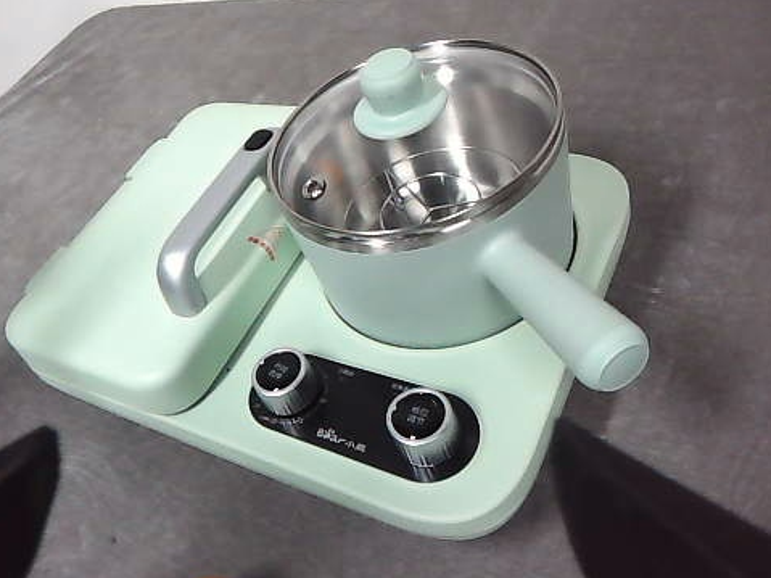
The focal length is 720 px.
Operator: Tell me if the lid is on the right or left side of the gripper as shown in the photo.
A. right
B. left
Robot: A
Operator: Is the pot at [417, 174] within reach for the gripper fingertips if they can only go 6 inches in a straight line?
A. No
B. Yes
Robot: A
